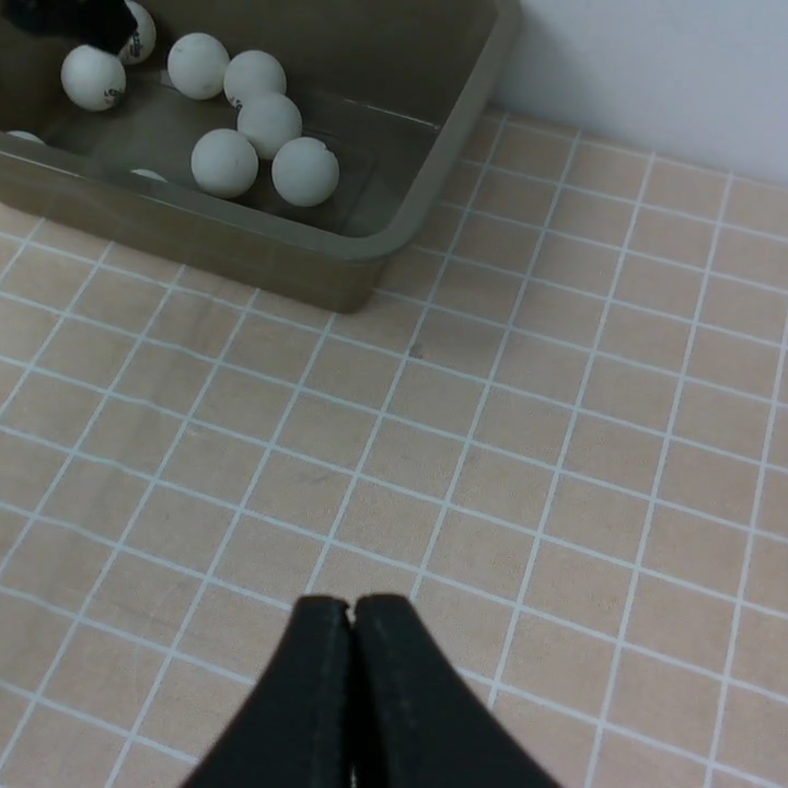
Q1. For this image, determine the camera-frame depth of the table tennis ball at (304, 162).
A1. 57.6 centimetres

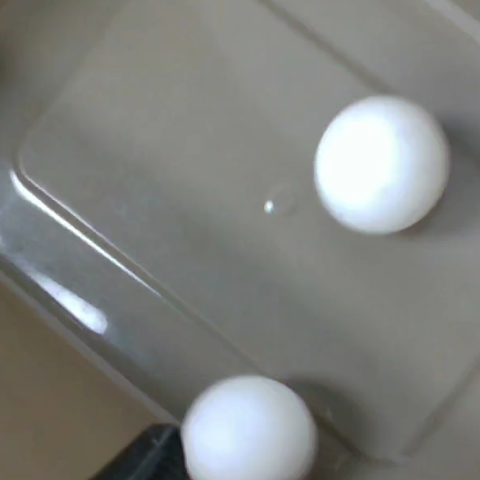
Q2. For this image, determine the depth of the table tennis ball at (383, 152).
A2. 20.9 centimetres

